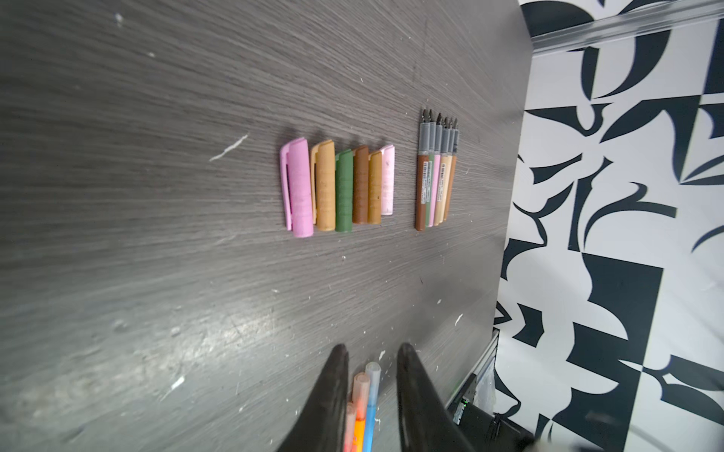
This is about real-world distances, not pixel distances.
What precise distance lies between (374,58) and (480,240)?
39.6cm

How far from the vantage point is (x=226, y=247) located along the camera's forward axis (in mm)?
140

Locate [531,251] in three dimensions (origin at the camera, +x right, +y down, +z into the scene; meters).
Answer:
(0.436, 0.089, 0.689)

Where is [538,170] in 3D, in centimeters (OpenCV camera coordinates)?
(44.4, -11.3, 67.1)

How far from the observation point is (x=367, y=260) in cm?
23.6

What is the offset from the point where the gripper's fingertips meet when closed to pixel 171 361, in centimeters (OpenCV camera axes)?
(-10.0, 1.8, 3.3)

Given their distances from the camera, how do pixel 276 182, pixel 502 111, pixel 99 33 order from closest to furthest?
pixel 99 33 → pixel 276 182 → pixel 502 111

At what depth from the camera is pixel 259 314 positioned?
0.525ft

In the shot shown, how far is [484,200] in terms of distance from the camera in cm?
48.0

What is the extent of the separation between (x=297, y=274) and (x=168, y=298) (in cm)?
7.3

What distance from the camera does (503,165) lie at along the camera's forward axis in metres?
0.550

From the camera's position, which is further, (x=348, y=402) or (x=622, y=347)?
(x=622, y=347)

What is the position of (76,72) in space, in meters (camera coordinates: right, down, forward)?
(-0.108, -0.049, 0.093)

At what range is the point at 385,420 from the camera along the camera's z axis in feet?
0.998

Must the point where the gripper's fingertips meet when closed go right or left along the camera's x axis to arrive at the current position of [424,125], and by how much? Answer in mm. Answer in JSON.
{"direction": "right", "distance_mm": 57}

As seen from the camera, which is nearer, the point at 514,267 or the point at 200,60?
the point at 200,60

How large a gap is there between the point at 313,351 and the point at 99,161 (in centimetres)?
16.8

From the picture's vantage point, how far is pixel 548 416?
2.221ft

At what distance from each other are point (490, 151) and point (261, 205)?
44.1 cm

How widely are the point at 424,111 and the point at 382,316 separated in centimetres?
20.8

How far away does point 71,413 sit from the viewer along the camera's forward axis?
103mm

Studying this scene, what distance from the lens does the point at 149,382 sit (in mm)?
122

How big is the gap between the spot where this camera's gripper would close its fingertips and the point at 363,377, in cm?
18.1

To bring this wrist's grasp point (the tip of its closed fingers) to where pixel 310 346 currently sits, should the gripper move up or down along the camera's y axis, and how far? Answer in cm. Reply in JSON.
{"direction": "down", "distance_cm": 4.4}

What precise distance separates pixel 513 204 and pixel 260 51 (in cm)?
73.8

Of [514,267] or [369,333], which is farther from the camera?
[514,267]

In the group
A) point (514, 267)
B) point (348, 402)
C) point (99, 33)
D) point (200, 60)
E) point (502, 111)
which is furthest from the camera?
point (514, 267)
